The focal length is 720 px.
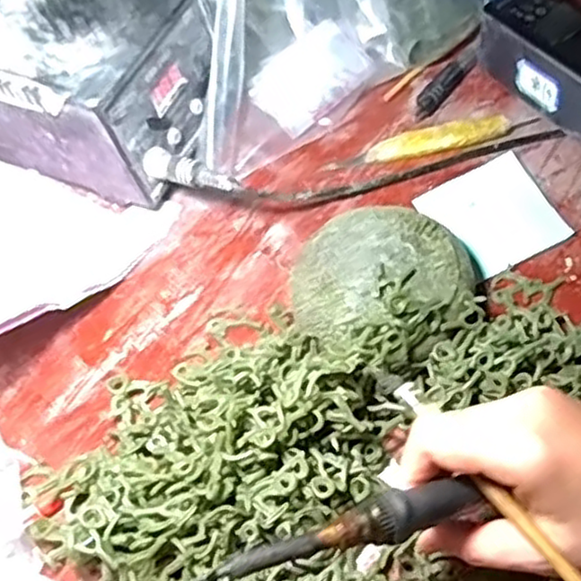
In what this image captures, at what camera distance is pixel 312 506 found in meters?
0.35

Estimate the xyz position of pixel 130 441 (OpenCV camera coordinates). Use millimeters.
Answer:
(-86, 85, 407)

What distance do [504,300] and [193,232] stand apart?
0.670 ft

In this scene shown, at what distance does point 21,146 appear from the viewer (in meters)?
0.51

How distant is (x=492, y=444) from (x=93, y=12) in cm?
35.4

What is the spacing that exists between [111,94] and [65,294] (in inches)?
4.51

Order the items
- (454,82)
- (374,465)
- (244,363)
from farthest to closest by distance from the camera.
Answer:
(454,82) > (244,363) > (374,465)

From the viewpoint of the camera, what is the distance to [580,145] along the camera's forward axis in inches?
18.96

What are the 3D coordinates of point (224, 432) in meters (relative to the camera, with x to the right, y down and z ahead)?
(-0.033, 0.073, 0.368)

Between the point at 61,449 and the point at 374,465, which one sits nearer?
the point at 374,465

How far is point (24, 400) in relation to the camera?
0.44m

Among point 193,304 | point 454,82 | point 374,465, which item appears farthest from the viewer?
point 454,82

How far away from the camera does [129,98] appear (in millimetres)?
445

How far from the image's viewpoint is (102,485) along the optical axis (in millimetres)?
388

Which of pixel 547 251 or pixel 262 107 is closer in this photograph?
pixel 547 251

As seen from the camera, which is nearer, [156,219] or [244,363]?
[244,363]

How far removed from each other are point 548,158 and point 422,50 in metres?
0.12

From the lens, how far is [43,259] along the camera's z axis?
17.90 inches

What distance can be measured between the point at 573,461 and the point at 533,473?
0.02 m

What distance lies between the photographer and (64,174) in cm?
50.8

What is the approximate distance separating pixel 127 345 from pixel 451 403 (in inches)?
7.85

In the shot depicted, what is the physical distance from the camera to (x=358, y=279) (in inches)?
16.22

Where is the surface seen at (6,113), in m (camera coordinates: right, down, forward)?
(-0.165, -0.102, 0.478)
